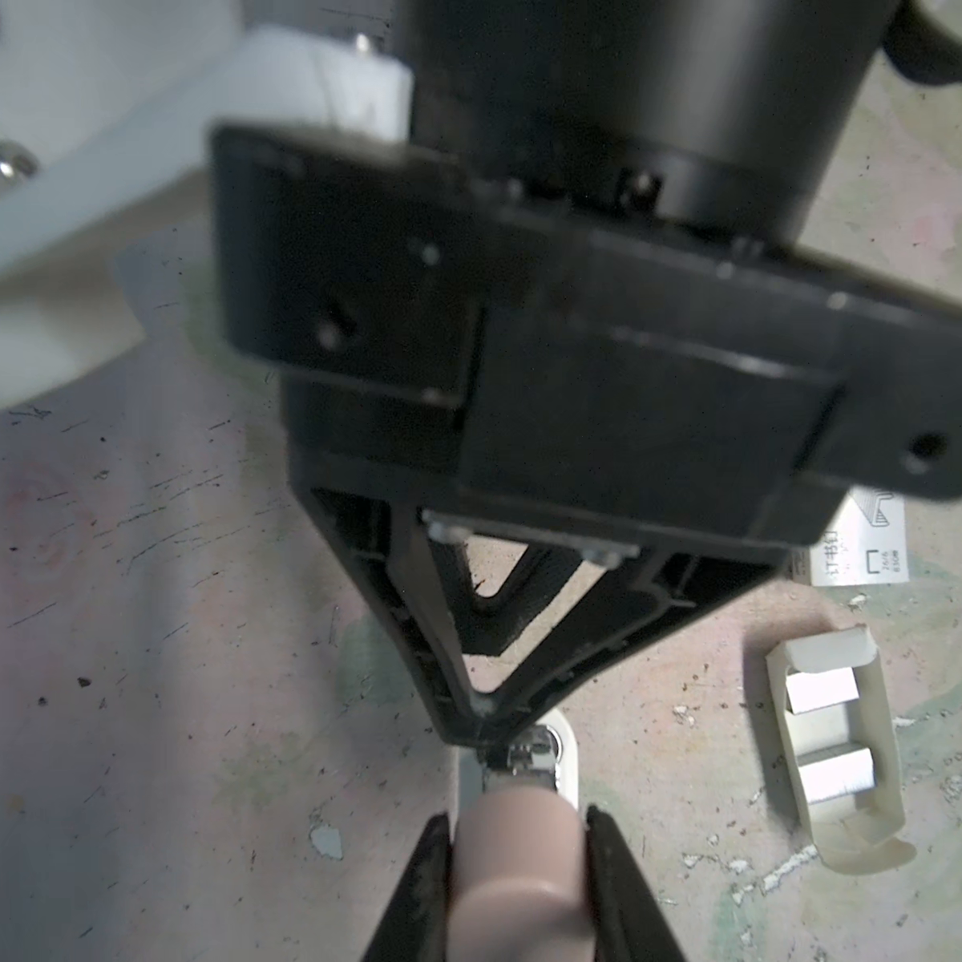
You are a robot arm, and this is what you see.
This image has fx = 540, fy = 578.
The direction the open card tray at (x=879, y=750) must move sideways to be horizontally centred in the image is left.
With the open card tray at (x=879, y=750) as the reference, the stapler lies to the left in the picture.
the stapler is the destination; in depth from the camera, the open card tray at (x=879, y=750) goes closer
